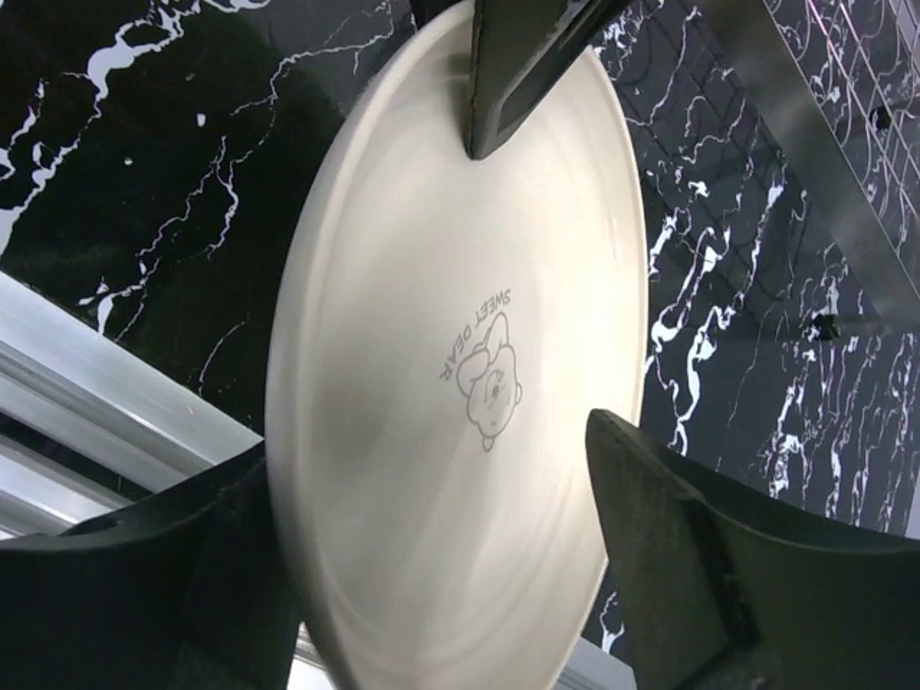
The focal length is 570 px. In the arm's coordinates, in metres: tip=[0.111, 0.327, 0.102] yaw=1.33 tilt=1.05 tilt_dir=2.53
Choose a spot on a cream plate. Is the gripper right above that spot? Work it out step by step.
Cream plate: at (462, 302)
Where the gripper would land: (443, 423)
Error right in the picture ~ 0.006 m
Error up in the picture ~ 0.034 m
Picture right, in the arm's axes = (cos(yaw), sin(yaw)) = (cos(1.33), sin(1.33)) = (0.238, 0.971)
Picture up, in the arm's axes = (-sin(yaw), cos(yaw)) = (-0.971, 0.238)
Move = error right * picture right + error up * picture up = 0.006 * (0.238, 0.971) + 0.034 * (-0.971, 0.238) = (-0.032, 0.014) m
Target = tip + move = (0.111, 0.327) + (-0.032, 0.014) = (0.079, 0.341) m
Distance to move = sqrt((-0.032)**2 + 0.014**2) = 0.035 m
Lined up (within 0.02 m)? 0.035 >= 0.02, so no
